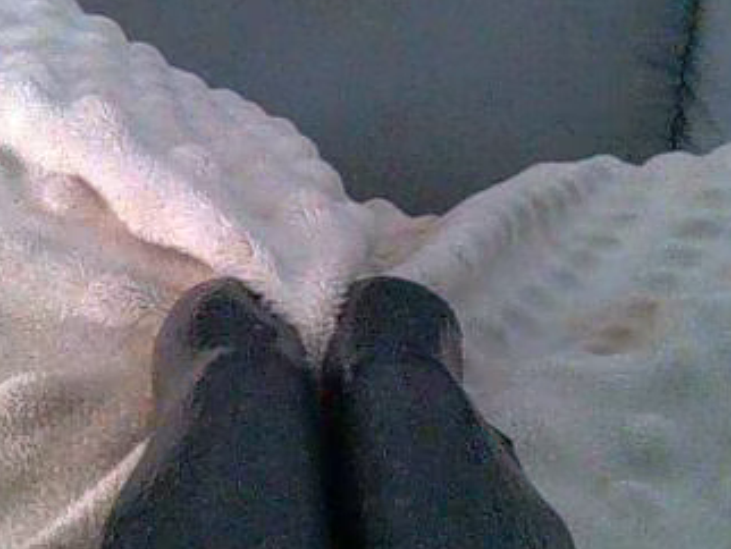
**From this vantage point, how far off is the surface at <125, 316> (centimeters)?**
10.8 centimeters.

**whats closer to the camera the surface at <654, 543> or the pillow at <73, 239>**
The surface at <654, 543>.

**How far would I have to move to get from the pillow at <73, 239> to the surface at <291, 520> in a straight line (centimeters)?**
7.0 centimeters.

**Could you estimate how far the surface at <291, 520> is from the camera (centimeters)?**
6.1 centimeters.

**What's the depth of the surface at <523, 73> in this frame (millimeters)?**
648 millimeters.

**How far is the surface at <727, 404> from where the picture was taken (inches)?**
4.6 inches.

